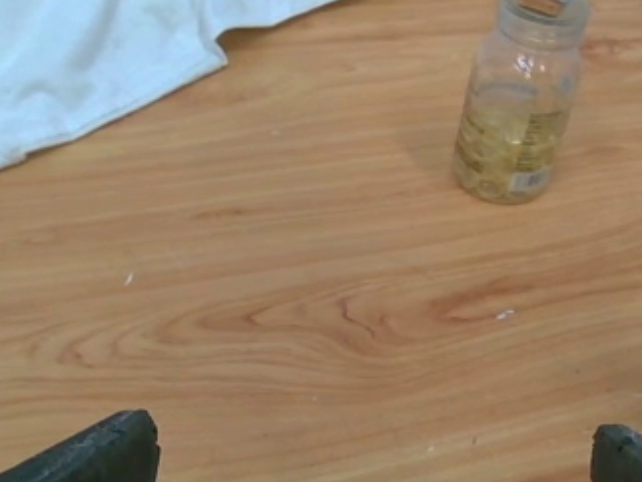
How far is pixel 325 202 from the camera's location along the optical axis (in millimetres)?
390

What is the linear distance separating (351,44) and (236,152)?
0.128 metres

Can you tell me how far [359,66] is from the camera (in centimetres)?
48.0

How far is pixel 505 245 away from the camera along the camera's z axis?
1.224ft

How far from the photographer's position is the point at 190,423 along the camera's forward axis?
11.53 inches

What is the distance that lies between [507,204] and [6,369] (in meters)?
0.244

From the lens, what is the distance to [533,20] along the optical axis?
343 millimetres

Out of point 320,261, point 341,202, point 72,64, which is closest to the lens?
point 320,261

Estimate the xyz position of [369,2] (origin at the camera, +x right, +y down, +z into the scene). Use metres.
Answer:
(0.033, -0.156, 0.538)

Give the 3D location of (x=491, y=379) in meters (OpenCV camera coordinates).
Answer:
(0.070, 0.057, 0.314)

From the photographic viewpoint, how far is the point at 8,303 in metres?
0.333

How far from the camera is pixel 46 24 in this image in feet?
1.430

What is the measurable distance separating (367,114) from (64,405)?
0.234 metres

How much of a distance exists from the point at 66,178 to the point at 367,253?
0.501ft

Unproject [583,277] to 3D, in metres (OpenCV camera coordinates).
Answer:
(0.123, 0.017, 0.360)

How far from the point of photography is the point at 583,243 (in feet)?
1.237

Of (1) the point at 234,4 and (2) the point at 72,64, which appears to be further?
(1) the point at 234,4

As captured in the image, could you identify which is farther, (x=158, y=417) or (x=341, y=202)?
(x=341, y=202)

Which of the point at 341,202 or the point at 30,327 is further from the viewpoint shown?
the point at 341,202

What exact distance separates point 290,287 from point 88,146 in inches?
5.52

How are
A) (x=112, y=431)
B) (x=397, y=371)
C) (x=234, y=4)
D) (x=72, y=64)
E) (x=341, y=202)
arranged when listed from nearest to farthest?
(x=112, y=431) → (x=397, y=371) → (x=341, y=202) → (x=72, y=64) → (x=234, y=4)

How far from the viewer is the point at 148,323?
1.076ft

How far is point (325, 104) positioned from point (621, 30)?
0.226 metres
